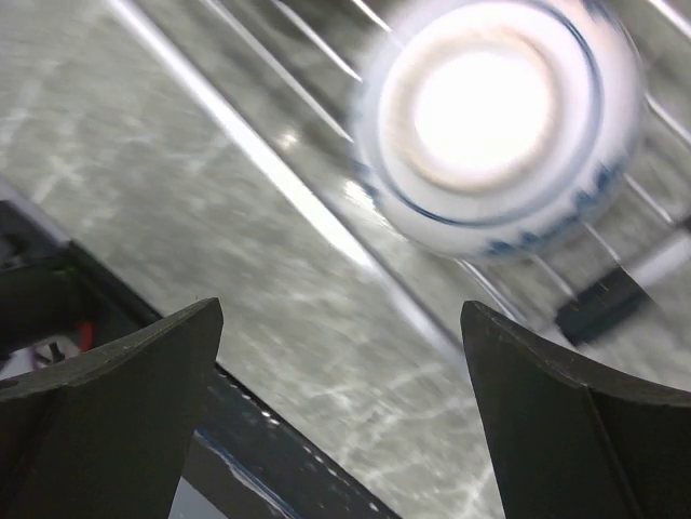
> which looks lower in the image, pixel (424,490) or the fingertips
pixel (424,490)
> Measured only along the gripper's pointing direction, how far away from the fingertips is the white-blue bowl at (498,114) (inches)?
1.3
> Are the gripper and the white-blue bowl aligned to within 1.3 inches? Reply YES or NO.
NO
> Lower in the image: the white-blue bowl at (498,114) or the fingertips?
the fingertips
